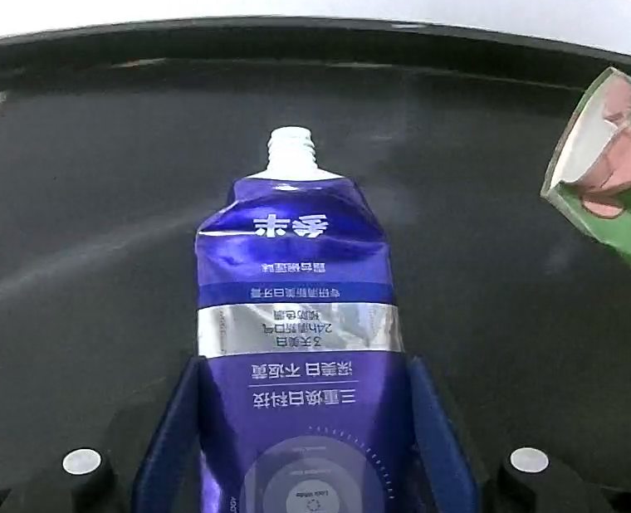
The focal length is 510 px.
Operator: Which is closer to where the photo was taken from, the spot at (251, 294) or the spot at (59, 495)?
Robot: the spot at (59, 495)
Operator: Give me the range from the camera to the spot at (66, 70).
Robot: 0.468 m
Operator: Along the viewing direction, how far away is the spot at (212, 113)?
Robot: 0.408 m
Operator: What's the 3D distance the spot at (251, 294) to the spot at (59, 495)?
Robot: 0.067 m
